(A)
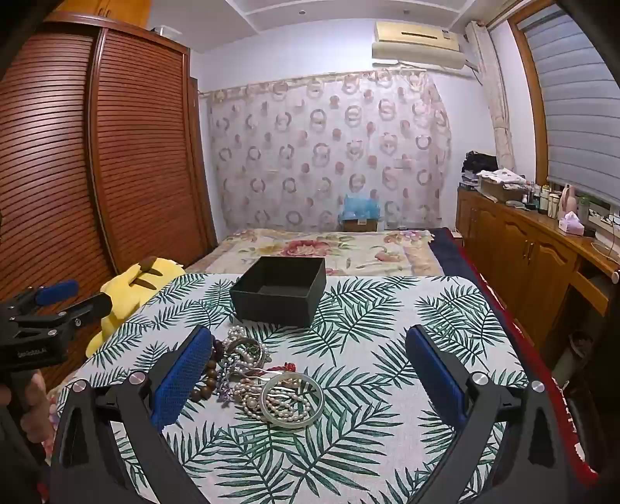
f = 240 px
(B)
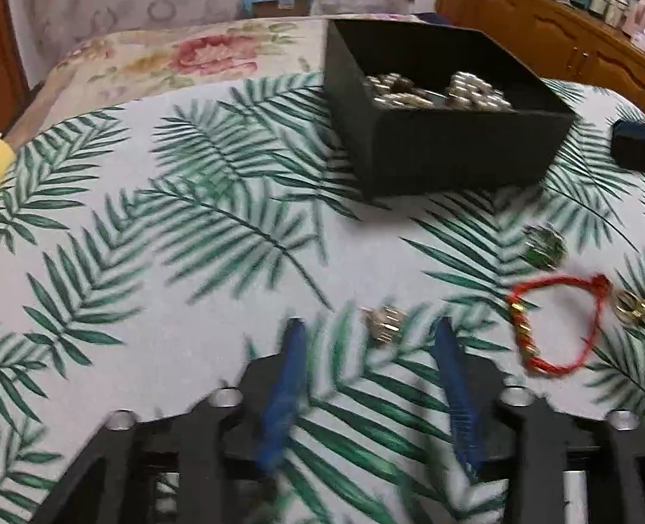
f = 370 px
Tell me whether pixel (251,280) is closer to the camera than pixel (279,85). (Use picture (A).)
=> Yes
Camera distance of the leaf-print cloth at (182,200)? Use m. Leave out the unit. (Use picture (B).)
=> 0.19
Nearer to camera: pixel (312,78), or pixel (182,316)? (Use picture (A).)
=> pixel (182,316)
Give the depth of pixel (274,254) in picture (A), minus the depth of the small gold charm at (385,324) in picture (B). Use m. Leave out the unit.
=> 1.20
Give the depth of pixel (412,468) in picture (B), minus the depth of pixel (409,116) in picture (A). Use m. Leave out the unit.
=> -1.60
